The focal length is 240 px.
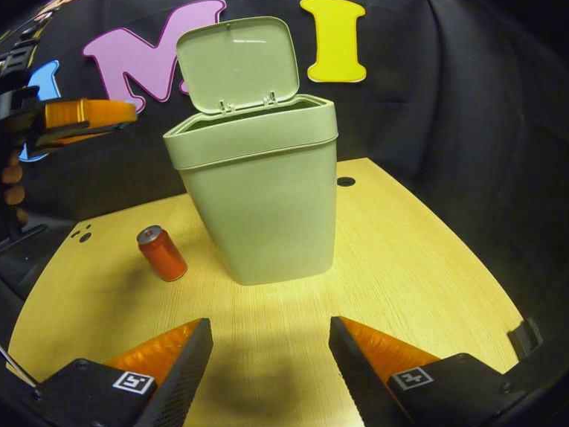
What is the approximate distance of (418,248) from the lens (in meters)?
0.40

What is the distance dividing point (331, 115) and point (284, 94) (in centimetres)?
18.9

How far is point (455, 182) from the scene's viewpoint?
600 mm

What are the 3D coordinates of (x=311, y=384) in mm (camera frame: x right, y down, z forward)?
(40, 246, 231)

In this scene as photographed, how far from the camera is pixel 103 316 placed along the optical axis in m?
0.34

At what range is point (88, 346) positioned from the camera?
27.2 cm

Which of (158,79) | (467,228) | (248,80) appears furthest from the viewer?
(467,228)

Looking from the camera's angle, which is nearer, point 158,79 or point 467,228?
point 158,79

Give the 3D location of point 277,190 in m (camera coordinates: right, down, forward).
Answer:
(-0.009, -0.030, 0.282)

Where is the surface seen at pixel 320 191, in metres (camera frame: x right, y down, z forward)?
(0.045, -0.031, 0.293)

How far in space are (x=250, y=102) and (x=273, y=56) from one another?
0.11 metres

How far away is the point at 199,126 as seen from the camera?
366mm

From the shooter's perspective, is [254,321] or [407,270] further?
[407,270]

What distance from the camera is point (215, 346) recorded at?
294 millimetres

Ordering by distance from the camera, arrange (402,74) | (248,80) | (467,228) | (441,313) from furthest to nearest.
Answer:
(467,228) → (402,74) → (248,80) → (441,313)

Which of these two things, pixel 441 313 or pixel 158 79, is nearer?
pixel 441 313

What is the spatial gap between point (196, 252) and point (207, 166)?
0.30 meters

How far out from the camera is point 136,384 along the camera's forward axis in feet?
0.18

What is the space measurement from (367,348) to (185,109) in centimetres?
60.4

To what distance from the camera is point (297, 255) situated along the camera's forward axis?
355 millimetres

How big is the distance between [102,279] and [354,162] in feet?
2.65

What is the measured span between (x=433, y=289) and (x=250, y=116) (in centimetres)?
45.7

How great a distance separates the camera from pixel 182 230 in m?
0.56
